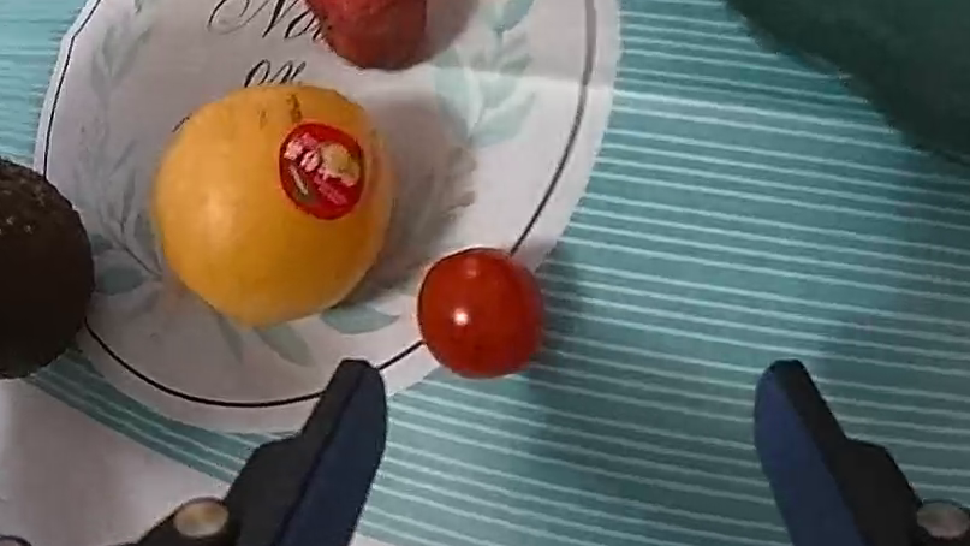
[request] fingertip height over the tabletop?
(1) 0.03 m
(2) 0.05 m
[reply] (1)
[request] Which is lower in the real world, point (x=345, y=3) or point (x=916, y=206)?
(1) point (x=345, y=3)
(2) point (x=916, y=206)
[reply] (2)
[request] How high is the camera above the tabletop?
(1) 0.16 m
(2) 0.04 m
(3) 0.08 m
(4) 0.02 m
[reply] (1)
